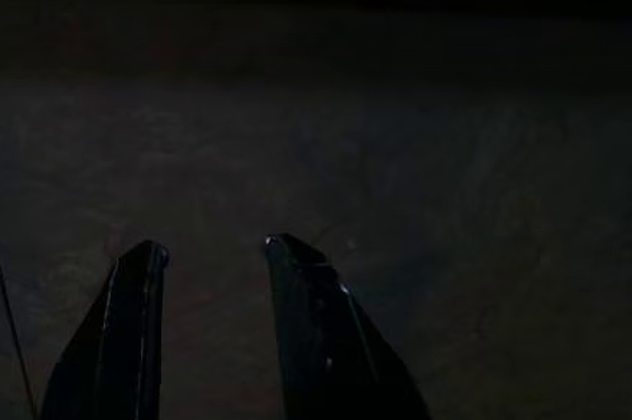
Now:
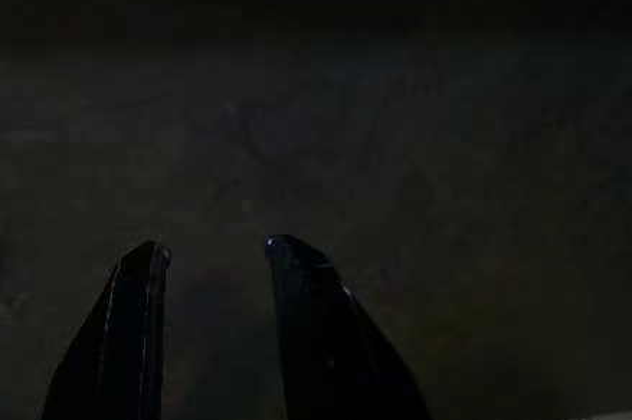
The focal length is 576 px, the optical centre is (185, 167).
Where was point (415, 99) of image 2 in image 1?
[534, 157]
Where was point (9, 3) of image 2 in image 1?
[167, 36]
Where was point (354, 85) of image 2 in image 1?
[475, 137]
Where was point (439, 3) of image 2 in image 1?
[572, 65]
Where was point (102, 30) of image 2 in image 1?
[246, 67]
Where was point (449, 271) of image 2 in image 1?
[549, 336]
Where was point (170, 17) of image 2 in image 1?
[309, 60]
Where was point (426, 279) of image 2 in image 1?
[523, 342]
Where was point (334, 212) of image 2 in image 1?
[437, 261]
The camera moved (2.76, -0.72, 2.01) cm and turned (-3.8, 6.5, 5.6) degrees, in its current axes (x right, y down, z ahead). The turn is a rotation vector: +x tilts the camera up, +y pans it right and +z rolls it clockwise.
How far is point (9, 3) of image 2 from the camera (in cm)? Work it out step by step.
In image 1: (167, 36)
Lens distortion: small
Corrected for the turn = (167, 36) rotated by (3.8, -6.5, -5.6) degrees = (85, -1)
Disparity in x = 85 - 9 = 76 px
Pixels from centre = 85 - 185 = -100 px
Depth = (focal length * move right - pixels from centre * move ahead) / disparity = (576 * 2.76 - (-100) * 2.01) / 76 = (1589.76 - (-201)) / 76 = 1790.76 / 76 = 23.6 cm
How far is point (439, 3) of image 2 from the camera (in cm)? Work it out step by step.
In image 1: (572, 65)
Lens distortion: small
Corrected for the turn = (572, 65) rotated by (3.8, -6.5, -5.6) degrees = (476, 0)
Disparity in x = 476 - 439 = 37 px
Pixels from centre = 476 - 185 = 291 px
Depth = (focal length * move right - pixels from centre * move ahead) / disparity = (576 * 2.76 - 291 * 2.01) / 37 = (1589.76 - 584.91) / 37 = 1004.85 / 37 = 27.2 cm
